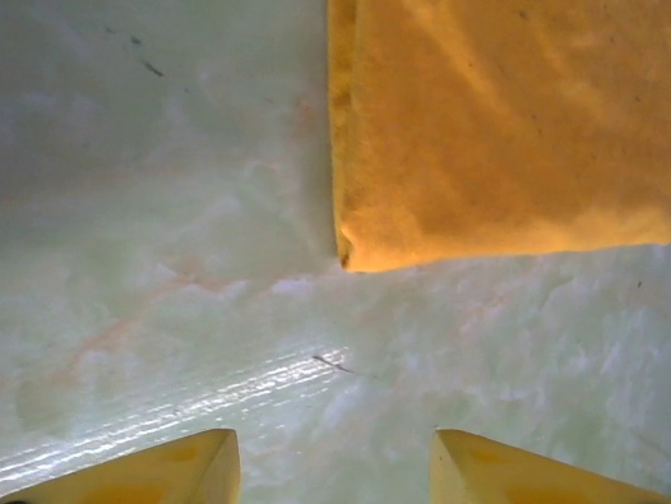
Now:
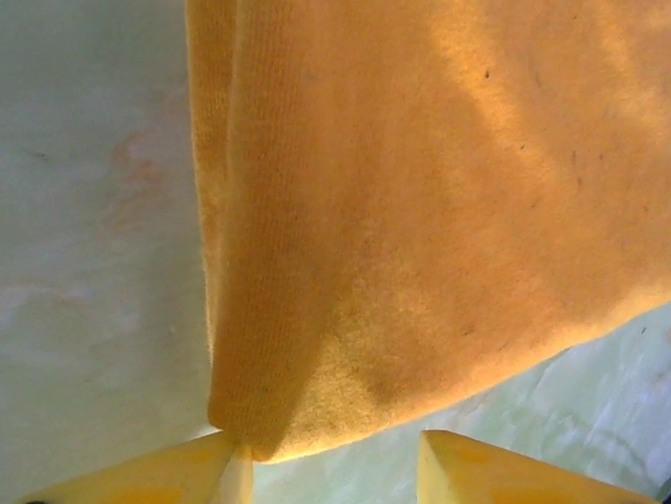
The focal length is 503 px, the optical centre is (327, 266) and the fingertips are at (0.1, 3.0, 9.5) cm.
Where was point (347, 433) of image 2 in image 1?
[408, 251]
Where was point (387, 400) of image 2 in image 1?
[429, 231]
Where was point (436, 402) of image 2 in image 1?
[458, 246]
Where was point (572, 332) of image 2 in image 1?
[545, 226]
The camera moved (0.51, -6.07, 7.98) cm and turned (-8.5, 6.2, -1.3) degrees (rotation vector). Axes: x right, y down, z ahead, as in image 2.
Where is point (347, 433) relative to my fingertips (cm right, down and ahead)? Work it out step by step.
In image 1: (408, 251)
Lens distortion: small
With the camera's turn undone = (408, 251) rotated by (8.5, -6.2, 1.3) degrees = (355, 177)
Disparity in y = 177 - 433 = -256 px
Pixels from centre = 177 - 266 = -89 px
Depth = (focal length * move down - pixels from centre * move ahead) / disparity = (503 * (-6.07) - (-89) * 7.98) / (-256) = (-3053.21 - (-710.22)) / (-256) = -2342.99 / (-256) = 9.2 cm
Right of the camera = (x - centre x) * depth / focal length = (347 - 327) * 9.2 / 503 = 0.4 cm
Down from the camera = (y - centre y) * depth / focal length = (433 - 266) * 9.2 / 503 = 3.1 cm
From the fingertips = (right, down, depth) - fingertips = (0.4, 3.1, 9.2) - (0.1, 3.0, 9.5) = (0.3, 0.1, -0.3) cm
Between the fingers? yes
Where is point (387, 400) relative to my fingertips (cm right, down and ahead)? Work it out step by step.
In image 1: (429, 231)
Lens distortion: small
With the camera's turn undone = (429, 231) rotated by (8.5, -6.2, 1.3) degrees = (376, 158)
Disparity in y = 158 - 400 = -242 px
Pixels from centre = 158 - 266 = -108 px
Depth = (focal length * move down - pixels from centre * move ahead) / disparity = (503 * (-6.07) - (-108) * 7.98) / (-242) = (-3053.21 - (-861.84)) / (-242) = -2191.37 / (-242) = 9.1 cm
Right of the camera = (x - centre x) * depth / focal length = (387 - 327) * 9.1 / 503 = 1.1 cm
Down from the camera = (y - centre y) * depth / focal length = (400 - 266) * 9.1 / 503 = 2.4 cm
From the fingertips = (right, down, depth) - fingertips = (1.1, 2.4, 9.1) - (0.1, 3.0, 9.5) = (1.0, -0.6, -0.4) cm
Between the fingers? yes
